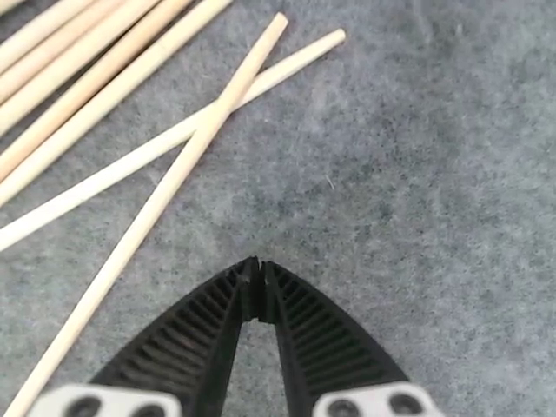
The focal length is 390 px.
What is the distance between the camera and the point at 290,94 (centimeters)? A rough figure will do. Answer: 15
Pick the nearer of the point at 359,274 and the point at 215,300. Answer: point at 215,300
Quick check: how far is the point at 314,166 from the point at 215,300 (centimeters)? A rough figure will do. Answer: 7
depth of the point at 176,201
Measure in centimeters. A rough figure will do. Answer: 15
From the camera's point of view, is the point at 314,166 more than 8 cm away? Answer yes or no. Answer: yes
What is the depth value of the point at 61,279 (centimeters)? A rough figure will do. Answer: 14
